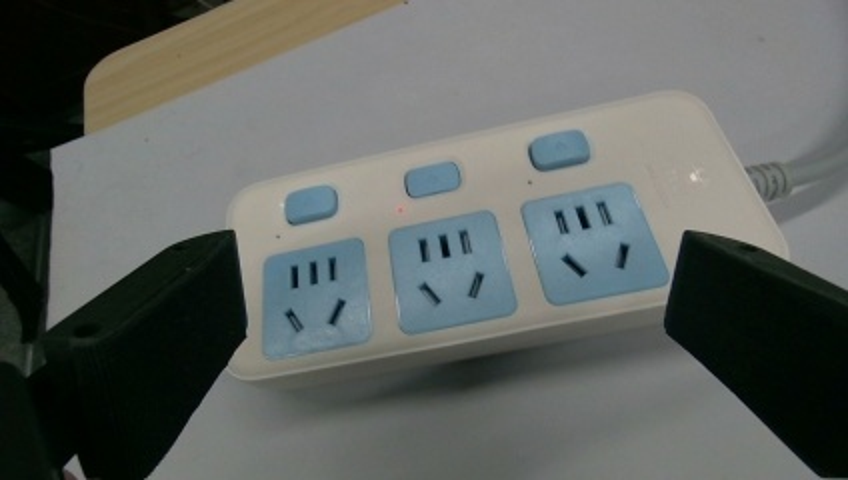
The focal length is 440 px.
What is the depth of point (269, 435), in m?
0.146
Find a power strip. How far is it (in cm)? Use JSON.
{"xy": [481, 235], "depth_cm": 13.1}
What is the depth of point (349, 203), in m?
0.145
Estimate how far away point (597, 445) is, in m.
0.129
